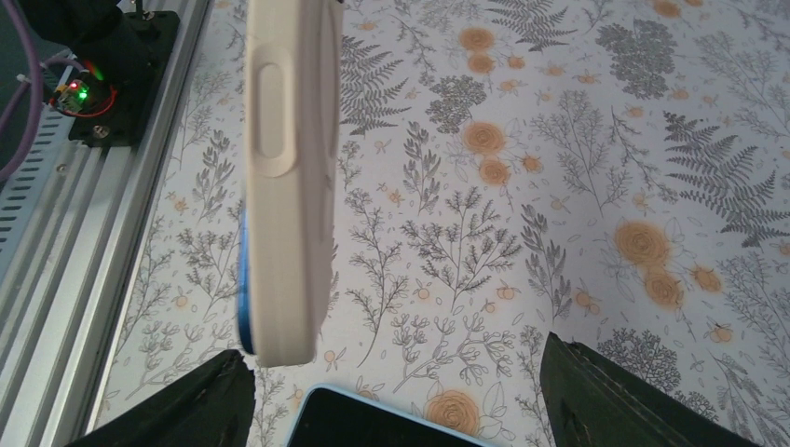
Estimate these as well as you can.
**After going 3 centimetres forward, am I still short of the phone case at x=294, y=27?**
nope

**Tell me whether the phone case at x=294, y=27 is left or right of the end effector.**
left

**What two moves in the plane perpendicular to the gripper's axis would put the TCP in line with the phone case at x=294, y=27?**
2.3 centimetres to the left, 7.4 centimetres up

